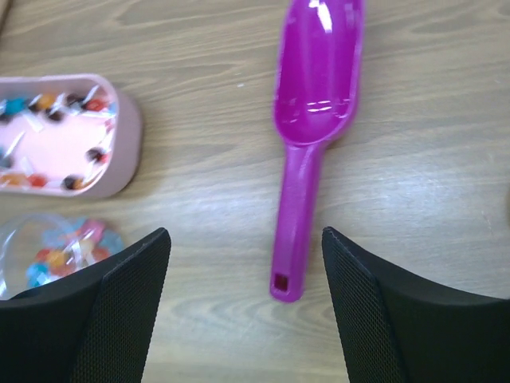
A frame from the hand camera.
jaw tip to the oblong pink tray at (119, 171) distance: 6.4 inches
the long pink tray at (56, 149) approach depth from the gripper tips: 6.0 inches
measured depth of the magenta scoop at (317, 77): 9.0 inches
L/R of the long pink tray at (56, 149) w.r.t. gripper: Left
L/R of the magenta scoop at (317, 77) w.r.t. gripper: Right
